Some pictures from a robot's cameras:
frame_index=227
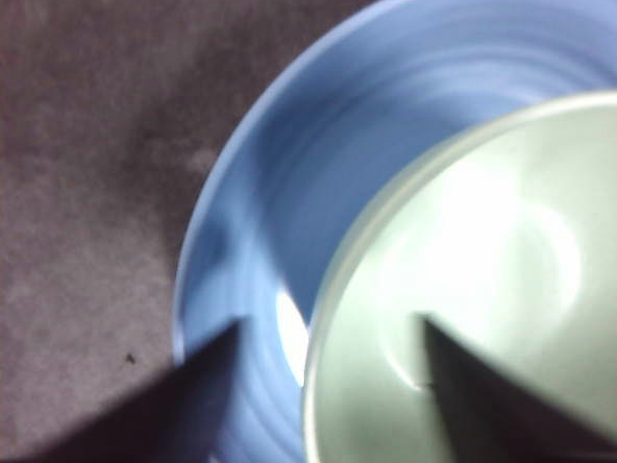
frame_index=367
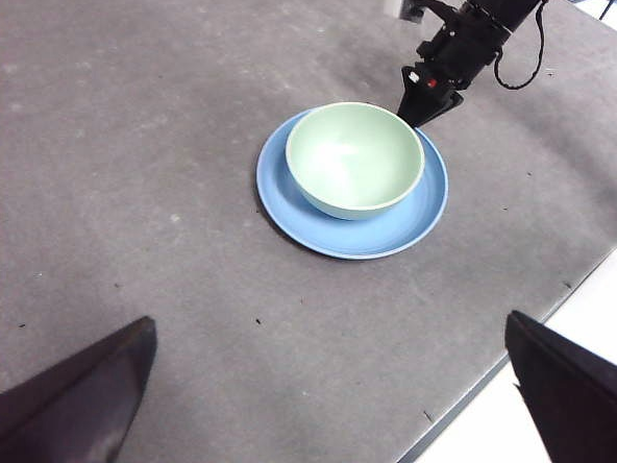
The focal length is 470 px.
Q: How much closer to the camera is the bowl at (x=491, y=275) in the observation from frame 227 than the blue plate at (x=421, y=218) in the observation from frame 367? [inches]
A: 13.2 inches
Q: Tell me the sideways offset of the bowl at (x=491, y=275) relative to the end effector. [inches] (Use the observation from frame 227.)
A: right 2.1 inches
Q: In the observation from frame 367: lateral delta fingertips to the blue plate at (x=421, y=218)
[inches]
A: right 3.6 inches
